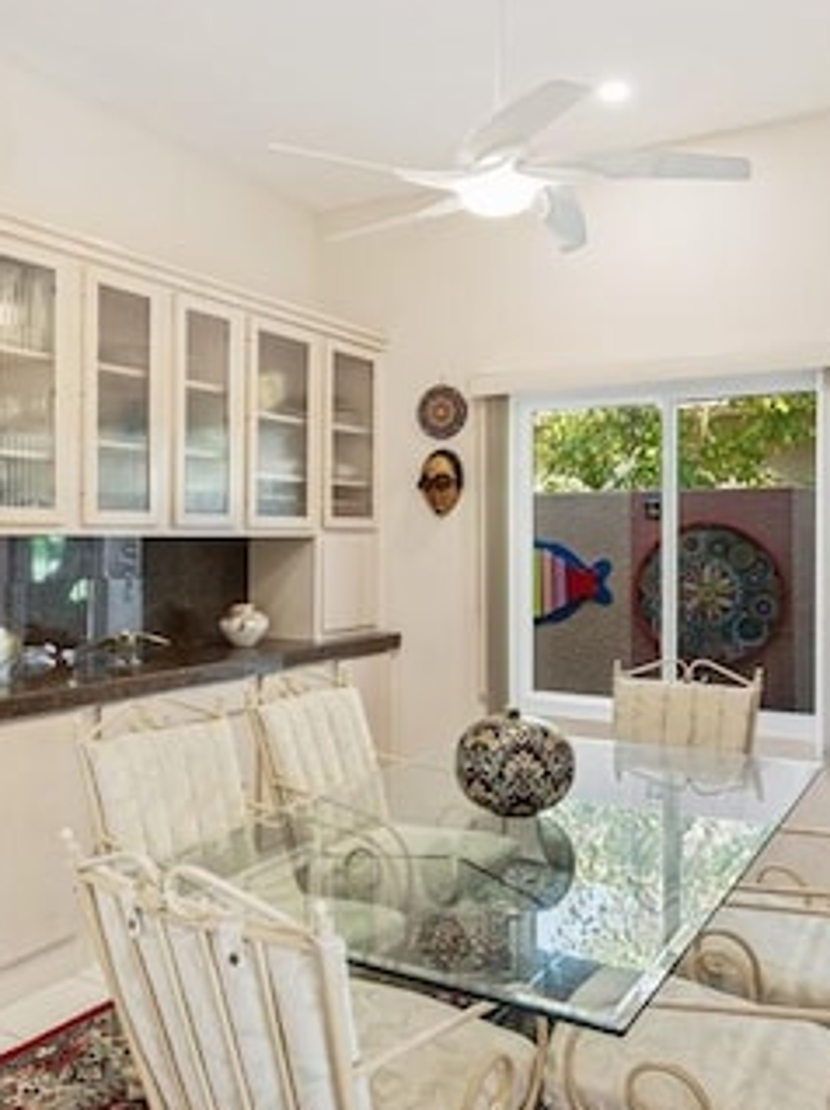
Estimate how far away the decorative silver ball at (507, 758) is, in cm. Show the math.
Endpoints: (453, 764), (576, 764)
Actual span: about 30.1 cm
Apparent span = 576 - 453 = 123 px
Focal length: about 1020 px
Depth = focal length * actual span / apparent span = 1020 * 30.1 / 123 = 249.6 cm
